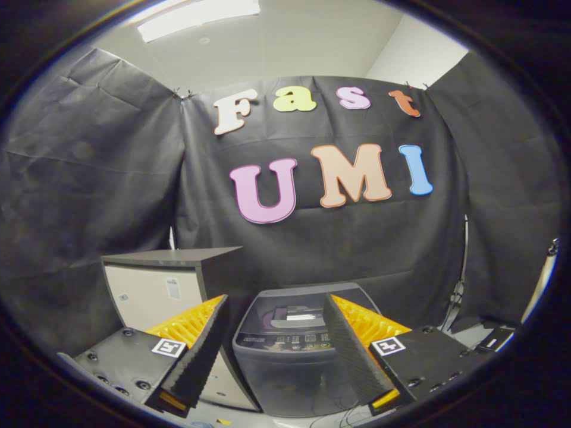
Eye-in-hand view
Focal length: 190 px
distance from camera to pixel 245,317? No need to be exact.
Roughly 49 cm.
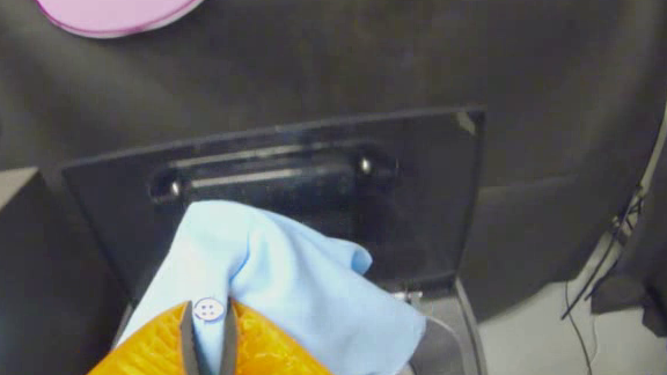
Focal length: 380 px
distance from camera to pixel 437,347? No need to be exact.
Roughly 34 cm.
